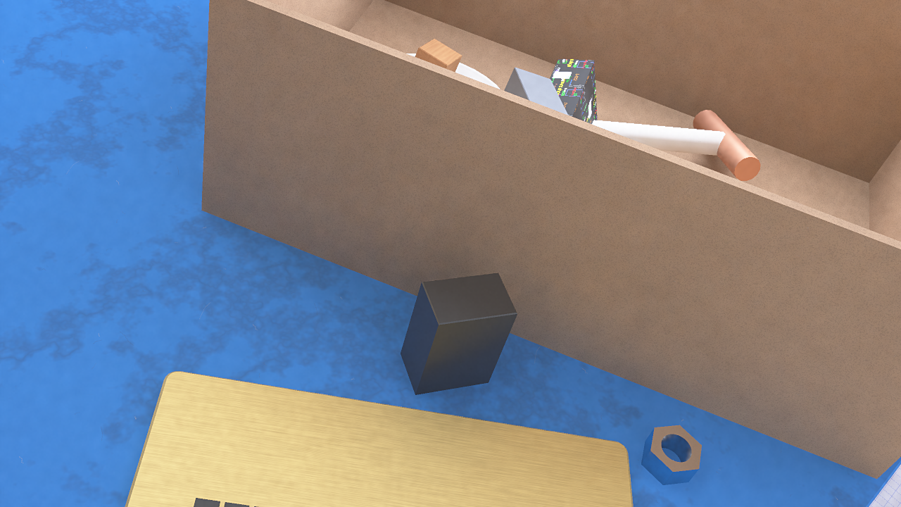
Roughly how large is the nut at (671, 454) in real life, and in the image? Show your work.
True span ≈ 4.3 cm
Endpoints: (650, 435), (693, 475)
Span in pixels = √((693 − 650)² + (475 − 435)²) = 59 px
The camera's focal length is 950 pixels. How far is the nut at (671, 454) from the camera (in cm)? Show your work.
Distance from the camera = focal length × true span / span in pixels = 950 × 4.3 / 59 = 69.2 cm
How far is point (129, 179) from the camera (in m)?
0.82
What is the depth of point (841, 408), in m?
0.73
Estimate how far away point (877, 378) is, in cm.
70.2
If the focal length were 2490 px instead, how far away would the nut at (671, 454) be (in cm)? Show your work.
Distance from the camera = focal length × true span / span in pixels = 2490 × 4.3 / 59 = 181.5 cm
